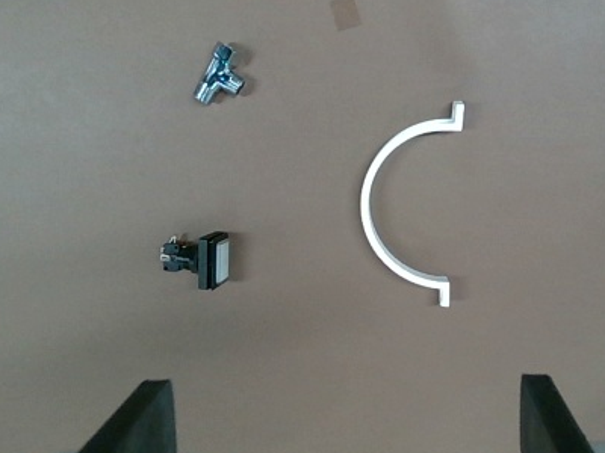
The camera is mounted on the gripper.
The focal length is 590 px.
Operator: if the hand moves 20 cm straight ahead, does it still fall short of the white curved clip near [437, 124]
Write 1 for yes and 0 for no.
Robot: 1
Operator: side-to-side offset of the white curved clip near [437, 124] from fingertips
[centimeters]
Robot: right by 5.7 cm
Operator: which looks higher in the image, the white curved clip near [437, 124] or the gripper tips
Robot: the white curved clip near [437, 124]
